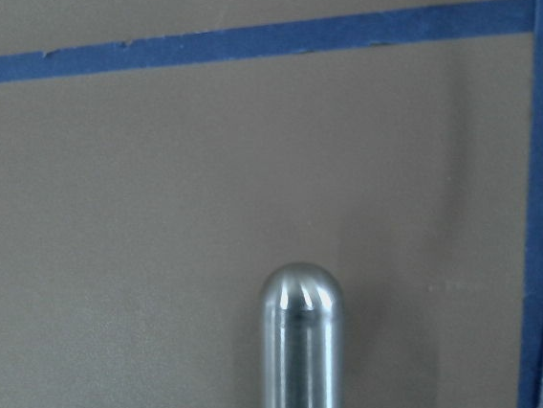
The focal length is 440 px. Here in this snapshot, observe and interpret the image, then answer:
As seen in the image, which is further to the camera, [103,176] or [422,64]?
[103,176]

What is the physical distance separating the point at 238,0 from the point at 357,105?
2.03 inches

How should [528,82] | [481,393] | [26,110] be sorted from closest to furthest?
[528,82], [481,393], [26,110]

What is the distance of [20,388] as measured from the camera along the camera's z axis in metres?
0.201

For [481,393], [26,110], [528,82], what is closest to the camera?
[528,82]

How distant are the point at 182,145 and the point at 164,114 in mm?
12

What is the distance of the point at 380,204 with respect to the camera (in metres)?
0.148

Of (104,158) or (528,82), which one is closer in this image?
(528,82)

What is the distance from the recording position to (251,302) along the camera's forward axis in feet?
0.542

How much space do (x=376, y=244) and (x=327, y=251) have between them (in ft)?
0.055

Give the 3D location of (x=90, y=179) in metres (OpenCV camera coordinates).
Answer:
(-0.070, -0.009, 0.171)

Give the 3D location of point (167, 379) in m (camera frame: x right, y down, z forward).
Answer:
(-0.042, 0.072, 0.181)

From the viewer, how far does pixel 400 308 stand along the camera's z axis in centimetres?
15.3

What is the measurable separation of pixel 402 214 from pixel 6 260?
163 millimetres

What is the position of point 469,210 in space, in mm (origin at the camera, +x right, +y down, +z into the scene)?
(63, 2, 142)

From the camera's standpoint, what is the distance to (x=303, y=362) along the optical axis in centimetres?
15.0

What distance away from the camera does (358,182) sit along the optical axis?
148 mm

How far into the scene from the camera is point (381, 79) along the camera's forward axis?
0.140 meters

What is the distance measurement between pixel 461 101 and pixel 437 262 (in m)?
0.052

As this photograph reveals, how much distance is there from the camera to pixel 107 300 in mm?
180

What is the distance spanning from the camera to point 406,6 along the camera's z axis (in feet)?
0.443

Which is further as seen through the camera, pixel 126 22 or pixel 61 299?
pixel 61 299

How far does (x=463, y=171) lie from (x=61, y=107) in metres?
0.145
